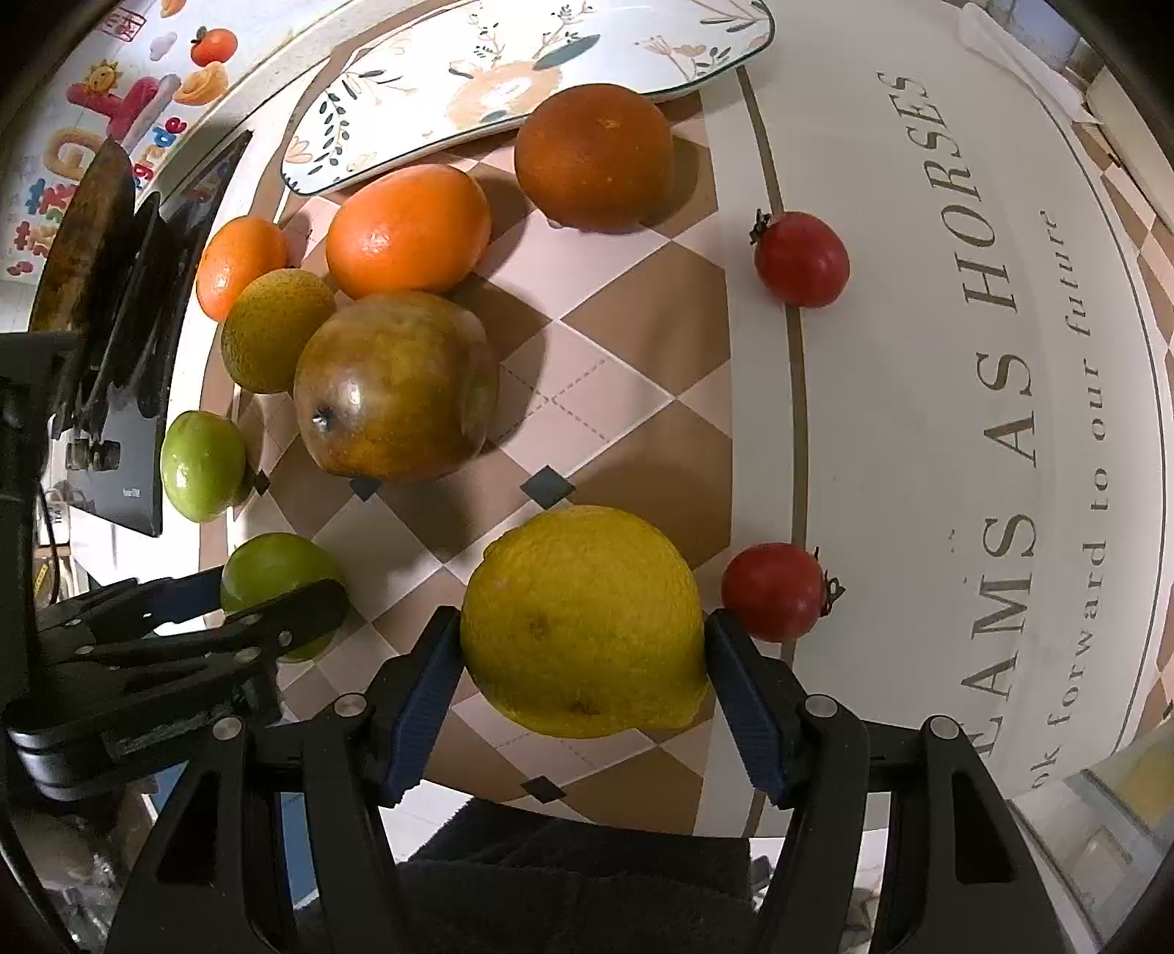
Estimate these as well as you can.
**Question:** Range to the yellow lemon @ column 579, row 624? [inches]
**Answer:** Around 3.6 in.

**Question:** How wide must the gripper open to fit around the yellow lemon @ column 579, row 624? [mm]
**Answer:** Around 58 mm.

